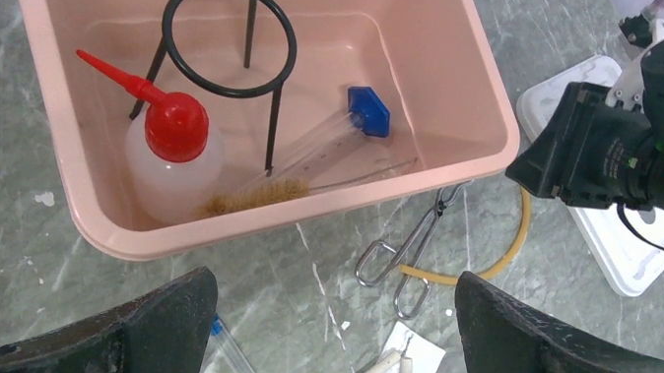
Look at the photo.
Does the end effector have to travel left to line up with the pink bin seen at column 394, row 39?
Answer: nope
Does the end effector have to travel left to line up with the yellow tube seen at column 440, row 279?
Answer: nope
Does the end effector have to travel left to line up with the red-capped bottle seen at column 173, row 151?
Answer: yep
how far do the fingers have to go forward to get to the yellow tube seen at column 440, row 279
(in cm)
Answer: The forward distance from the fingertips along the gripper's pointing direction to the yellow tube seen at column 440, row 279 is 14.9 centimeters.
